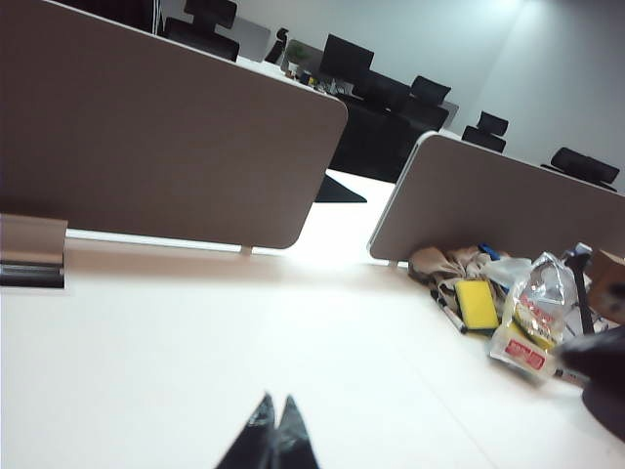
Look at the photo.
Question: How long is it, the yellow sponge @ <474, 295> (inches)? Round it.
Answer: 4

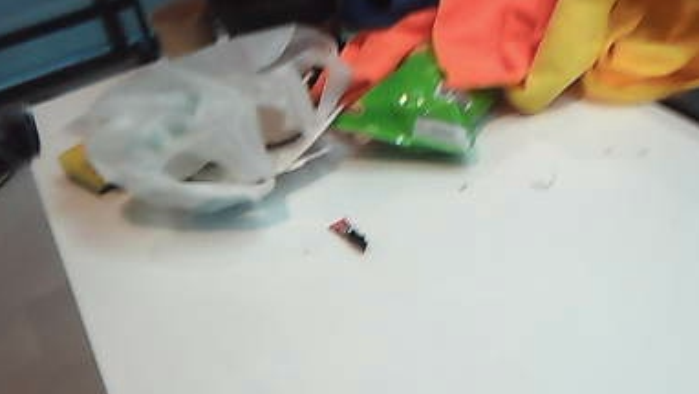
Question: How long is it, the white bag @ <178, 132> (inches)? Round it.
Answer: 9

